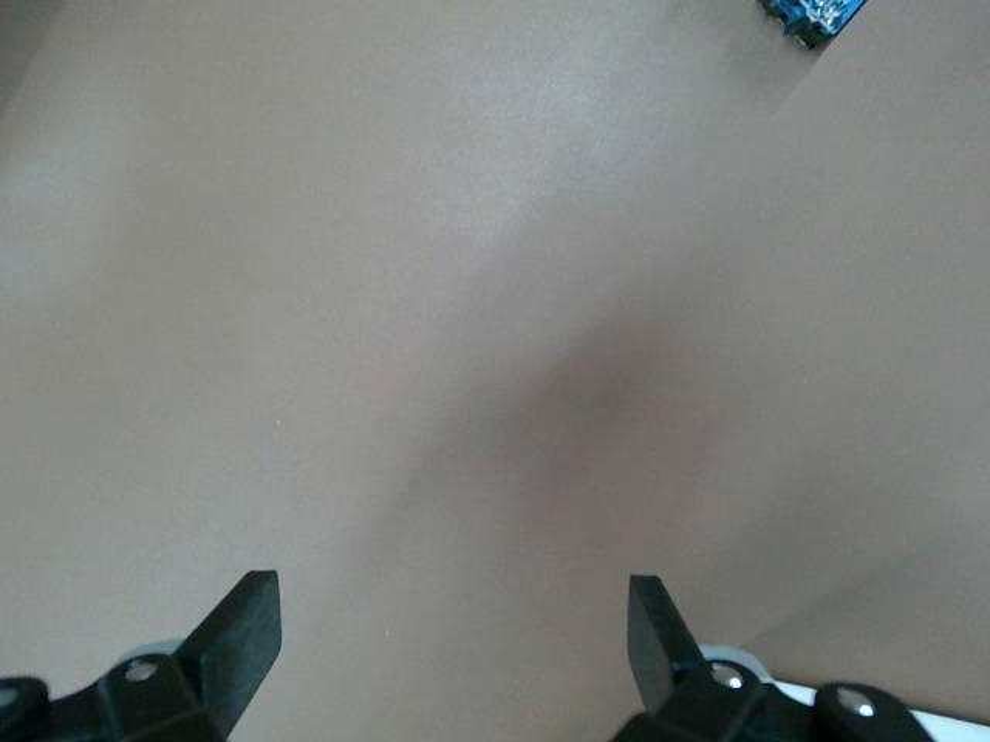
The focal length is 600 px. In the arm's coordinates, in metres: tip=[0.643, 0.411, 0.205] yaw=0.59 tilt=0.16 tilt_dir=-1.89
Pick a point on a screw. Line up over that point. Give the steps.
Screw: at (854, 702)
Spot straight below the gripper: (520, 398)
Offset right in the picture: about 0.076 m
Offset up in the picture: about 0.020 m, ignoring height (the point only appears below the landing spot because of the viewpoint)
Picture right, in the arm's axes = (cos(yaw), sin(yaw)) = (cos(0.59), sin(0.59)) = (0.831, 0.556)
Picture up, in the arm's axes = (-sin(yaw), cos(yaw)) = (-0.556, 0.831)
Move = offset right * picture right + offset up * picture up = 0.076 * (0.831, 0.556) + 0.020 * (-0.556, 0.831) = (0.052, 0.059) m
Goal = tip + move = (0.643, 0.411) + (0.052, 0.059) = (0.695, 0.470) m
Distance to move = sqrt(0.052^2 + 0.059^2) = 0.079 m
Already lined up (within 0.02 m)? 0.079 >= 0.02, so no
